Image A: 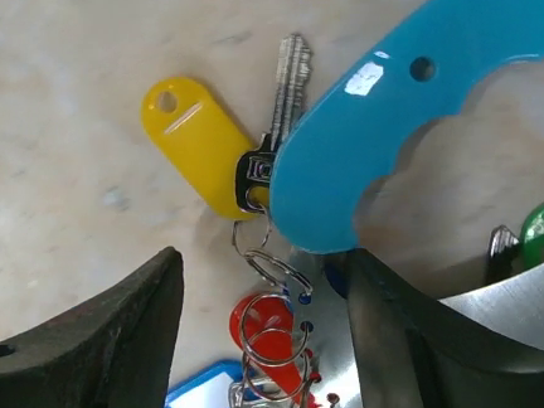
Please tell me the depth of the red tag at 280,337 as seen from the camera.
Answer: approx. 0.166 meters
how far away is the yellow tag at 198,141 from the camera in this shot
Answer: approx. 0.146 meters
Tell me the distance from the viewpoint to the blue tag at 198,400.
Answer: approx. 0.184 meters
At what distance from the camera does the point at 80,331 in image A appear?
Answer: approx. 0.084 meters
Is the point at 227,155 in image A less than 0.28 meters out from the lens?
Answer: yes
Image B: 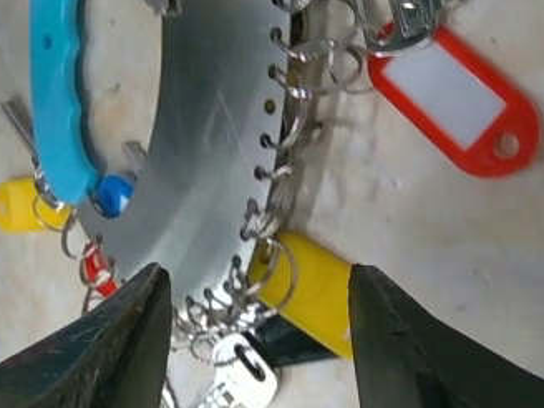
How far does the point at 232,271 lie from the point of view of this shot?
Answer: approx. 0.196 meters
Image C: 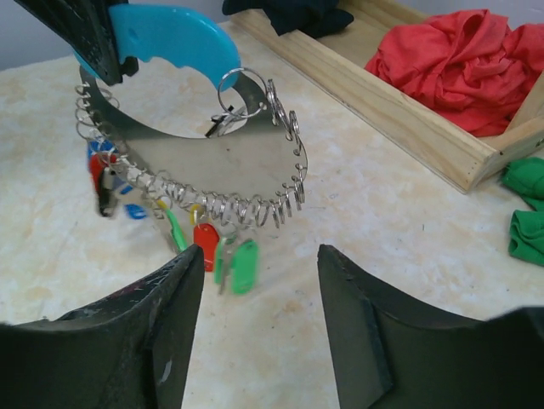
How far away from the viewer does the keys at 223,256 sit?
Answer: approx. 0.265 meters
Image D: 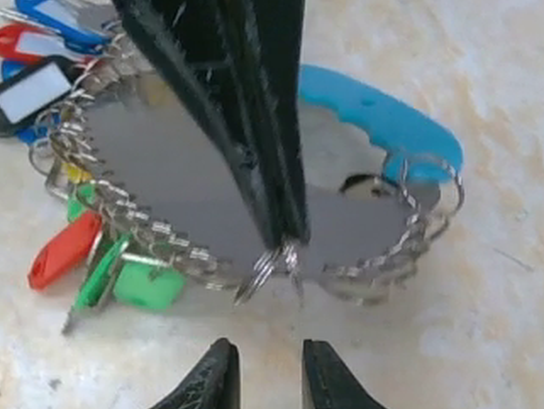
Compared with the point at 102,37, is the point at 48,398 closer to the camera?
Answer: yes
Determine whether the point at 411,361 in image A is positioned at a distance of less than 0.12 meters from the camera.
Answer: yes
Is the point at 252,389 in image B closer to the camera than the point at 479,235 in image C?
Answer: yes
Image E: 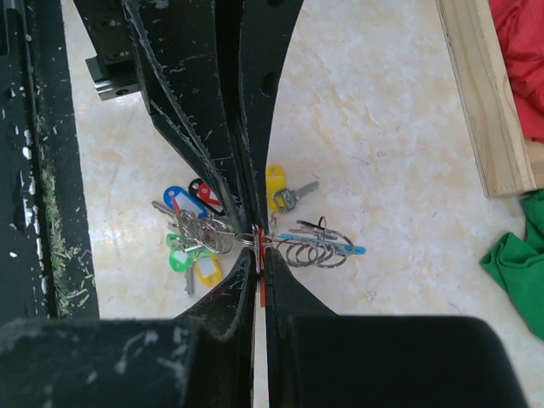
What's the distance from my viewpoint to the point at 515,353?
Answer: approx. 0.375 meters
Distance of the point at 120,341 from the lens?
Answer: approx. 0.032 meters
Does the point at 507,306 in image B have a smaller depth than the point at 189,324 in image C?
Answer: no
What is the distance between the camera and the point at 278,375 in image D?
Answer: approx. 0.270 meters
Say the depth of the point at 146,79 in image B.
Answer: approx. 0.219 meters
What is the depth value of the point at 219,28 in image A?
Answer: approx. 0.137 meters
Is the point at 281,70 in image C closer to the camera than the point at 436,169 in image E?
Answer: no
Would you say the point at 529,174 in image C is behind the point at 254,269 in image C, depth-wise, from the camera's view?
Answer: yes
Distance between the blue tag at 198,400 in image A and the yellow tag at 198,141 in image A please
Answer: approx. 0.098 meters
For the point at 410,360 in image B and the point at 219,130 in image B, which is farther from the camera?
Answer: the point at 219,130 in image B
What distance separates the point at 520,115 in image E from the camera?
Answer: approx. 0.389 meters
